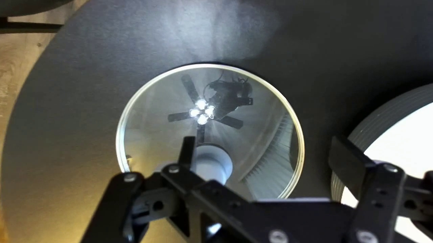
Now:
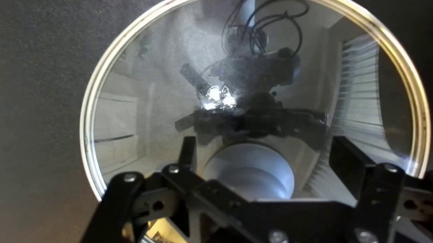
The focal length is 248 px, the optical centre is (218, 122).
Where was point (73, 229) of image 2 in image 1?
[88, 169]
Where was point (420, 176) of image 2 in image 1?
[294, 185]
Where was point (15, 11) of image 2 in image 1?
[108, 39]
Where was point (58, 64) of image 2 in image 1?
[121, 73]
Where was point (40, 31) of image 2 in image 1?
[119, 53]
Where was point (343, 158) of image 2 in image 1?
on the gripper
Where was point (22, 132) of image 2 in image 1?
[81, 102]
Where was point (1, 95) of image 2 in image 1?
[78, 77]
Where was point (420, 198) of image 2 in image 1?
on the gripper
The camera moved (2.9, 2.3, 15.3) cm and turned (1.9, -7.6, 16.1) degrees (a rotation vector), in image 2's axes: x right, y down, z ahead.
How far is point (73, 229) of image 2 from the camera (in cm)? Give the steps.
In image 1: (88, 169)
Lens distortion: small
With the camera's turn undone = (88, 169) rotated by (-1.9, 7.6, -16.1) degrees = (144, 203)
Parallax in x = 144 − 73 = 71 px
Pixels from centre = 144 − 218 = -74 px
Depth = (focal length × move right − pixels from centre × move ahead) / parallax = (248 × 2.9 − (-74) × 15.3) / 71 = (719.2 − (-1132.2)) / 71 = 1851.4 / 71 = 26.1 cm
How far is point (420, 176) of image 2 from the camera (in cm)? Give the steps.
In image 1: (294, 185)
Lens distortion: small
With the camera's turn undone = (294, 185) rotated by (-1.9, 7.6, -16.1) degrees = (349, 168)
Parallax in x = 349 − 420 = -71 px
Pixels from centre = 349 − 218 = 131 px
Depth = (focal length × move right − pixels from centre × move ahead) / parallax = (248 × 2.9 − 131 × 15.3) / (-71) = (719.2 − 2004.3) / (-71) = -1285.1 / (-71) = 18.1 cm
